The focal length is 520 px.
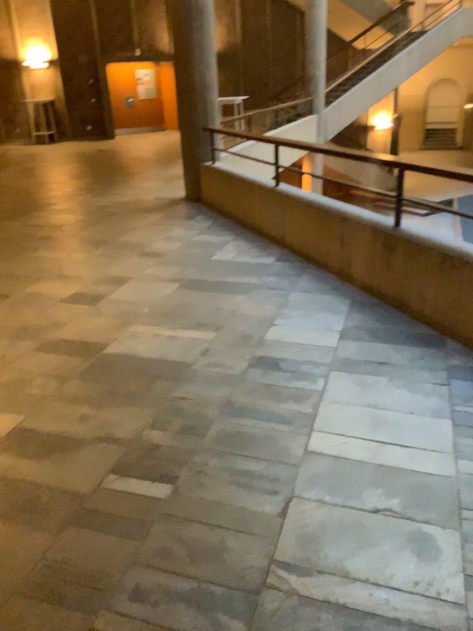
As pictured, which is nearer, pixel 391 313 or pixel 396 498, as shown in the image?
pixel 396 498

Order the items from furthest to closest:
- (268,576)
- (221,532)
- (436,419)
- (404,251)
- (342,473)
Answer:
(404,251) → (436,419) → (342,473) → (221,532) → (268,576)

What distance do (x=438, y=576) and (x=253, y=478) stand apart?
2.42ft

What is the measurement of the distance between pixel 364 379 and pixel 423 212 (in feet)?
4.50

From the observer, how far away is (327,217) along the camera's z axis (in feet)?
14.2

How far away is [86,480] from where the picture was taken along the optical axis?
211 cm

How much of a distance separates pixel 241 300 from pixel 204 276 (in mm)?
617

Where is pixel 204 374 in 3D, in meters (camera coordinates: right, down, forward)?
(-0.17, 0.36, 2.83)

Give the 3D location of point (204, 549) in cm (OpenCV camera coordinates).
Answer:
(-11, 82, 177)

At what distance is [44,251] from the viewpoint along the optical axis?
4.99 metres

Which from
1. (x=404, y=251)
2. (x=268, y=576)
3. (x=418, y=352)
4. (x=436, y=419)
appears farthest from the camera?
(x=404, y=251)

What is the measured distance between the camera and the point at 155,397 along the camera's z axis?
8.69ft

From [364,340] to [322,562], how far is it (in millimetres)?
1626

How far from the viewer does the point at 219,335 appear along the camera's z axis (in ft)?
10.7

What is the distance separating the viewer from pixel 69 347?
318cm

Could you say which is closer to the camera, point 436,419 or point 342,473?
point 342,473

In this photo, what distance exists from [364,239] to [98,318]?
2.00 metres

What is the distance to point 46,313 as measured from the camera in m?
3.69

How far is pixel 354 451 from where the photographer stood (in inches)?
86.9

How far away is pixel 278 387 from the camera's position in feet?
8.82

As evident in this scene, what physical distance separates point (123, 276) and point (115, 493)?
2.53 meters

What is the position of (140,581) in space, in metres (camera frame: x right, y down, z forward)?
(-0.30, 0.87, 1.67)

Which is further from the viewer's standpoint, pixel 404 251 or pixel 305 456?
pixel 404 251
